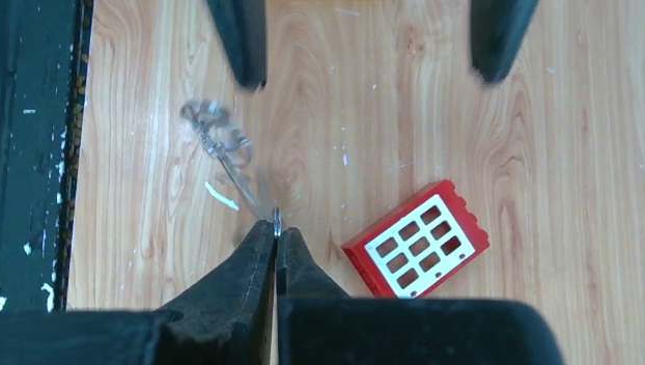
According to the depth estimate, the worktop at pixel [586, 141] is 0.43 meters from the camera.
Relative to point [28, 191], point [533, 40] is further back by 0.11 meters.
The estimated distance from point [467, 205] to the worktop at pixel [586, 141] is 0.14 meters.
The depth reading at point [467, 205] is 0.39 meters.
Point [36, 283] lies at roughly 0.31 meters from the camera.
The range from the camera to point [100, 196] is 0.33 meters.
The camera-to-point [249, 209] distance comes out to 0.35 meters.
